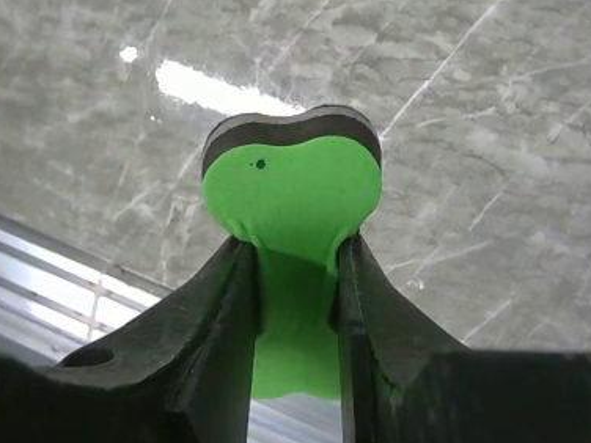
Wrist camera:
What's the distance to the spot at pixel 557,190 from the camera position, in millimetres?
351 millimetres from the camera.
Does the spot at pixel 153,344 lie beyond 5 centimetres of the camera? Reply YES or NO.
YES
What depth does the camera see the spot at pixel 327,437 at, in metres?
Roughly 0.448 metres from the viewpoint.
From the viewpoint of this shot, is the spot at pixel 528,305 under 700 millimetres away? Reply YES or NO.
YES
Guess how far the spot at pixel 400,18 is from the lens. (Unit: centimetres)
Close to 34.4 centimetres.
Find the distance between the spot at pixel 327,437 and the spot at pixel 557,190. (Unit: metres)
My estimate is 0.234 metres.
